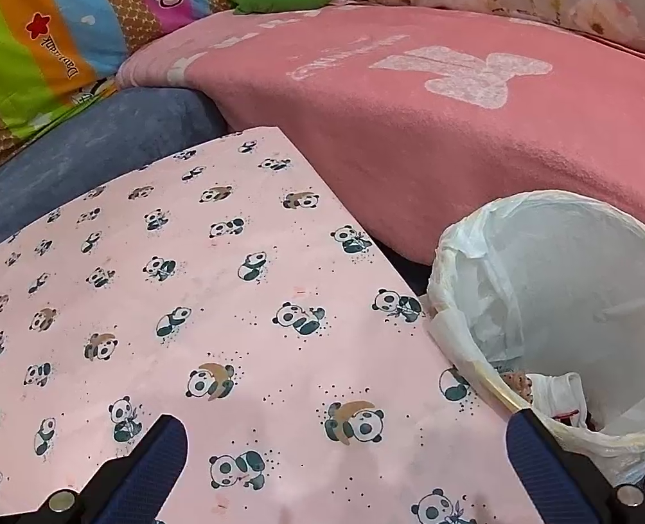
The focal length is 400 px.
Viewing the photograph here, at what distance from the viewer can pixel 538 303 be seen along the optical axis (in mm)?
398

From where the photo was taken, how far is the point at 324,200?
0.376 meters

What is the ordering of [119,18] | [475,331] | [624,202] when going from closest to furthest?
[624,202], [475,331], [119,18]

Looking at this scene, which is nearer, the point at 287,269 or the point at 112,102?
the point at 287,269

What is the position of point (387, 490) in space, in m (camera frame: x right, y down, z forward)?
(0.034, 0.122, 0.185)

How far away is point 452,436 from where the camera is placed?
0.200 meters

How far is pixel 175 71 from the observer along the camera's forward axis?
76.8 cm

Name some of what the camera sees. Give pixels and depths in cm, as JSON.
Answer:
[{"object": "panda-print table", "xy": [184, 331], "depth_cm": 28.4}, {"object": "lined bin", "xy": [583, 325], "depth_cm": 37.1}]

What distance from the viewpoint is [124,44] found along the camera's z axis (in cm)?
88.4

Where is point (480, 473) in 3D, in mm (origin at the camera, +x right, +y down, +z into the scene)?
(86, 114, 181)

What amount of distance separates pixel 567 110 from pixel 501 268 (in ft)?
0.784

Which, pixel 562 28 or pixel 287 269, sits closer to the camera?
pixel 287 269

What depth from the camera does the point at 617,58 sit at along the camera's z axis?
0.565m

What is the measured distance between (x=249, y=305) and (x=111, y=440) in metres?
0.144

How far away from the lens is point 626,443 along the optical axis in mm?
157

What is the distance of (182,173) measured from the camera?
46.2 cm

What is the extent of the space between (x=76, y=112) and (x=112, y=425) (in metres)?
0.981

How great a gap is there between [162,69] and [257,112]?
370mm
